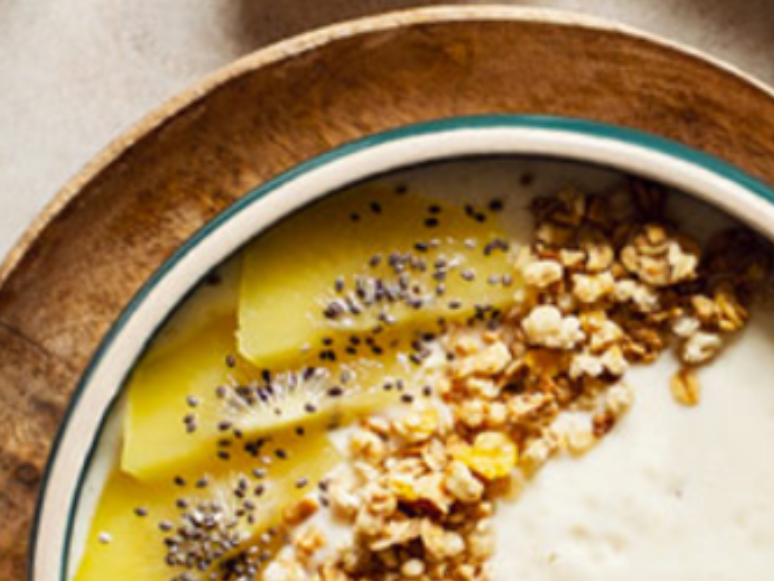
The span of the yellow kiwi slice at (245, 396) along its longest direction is 5 cm.
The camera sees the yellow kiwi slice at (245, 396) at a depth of 46 cm.
